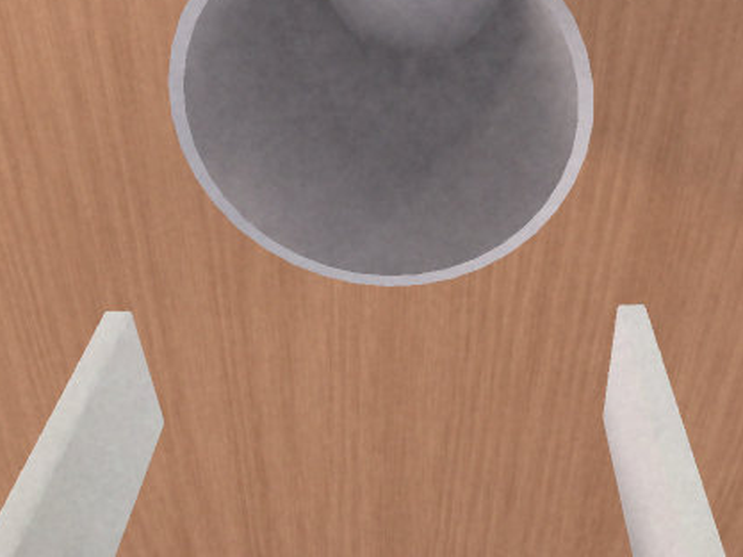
- Distance between end-effector fingertips and the cup? In cm, please. Just the number.
= 15.2
- Approach-axis distance from fingertips to the point at [216, 31], please. In cm, please. Just the number.
= 8.4
- Give me the range from the camera to the point at [583, 216]. In cm, please. Just the number.
= 30.2
- How should I move, left or right, to get my gripper in line with the point at [451, 443]?
= right
- Horizontally speaking, is the point at [583, 216] right of the tool tip? Write 1 for yes and 0 for no.
= 1
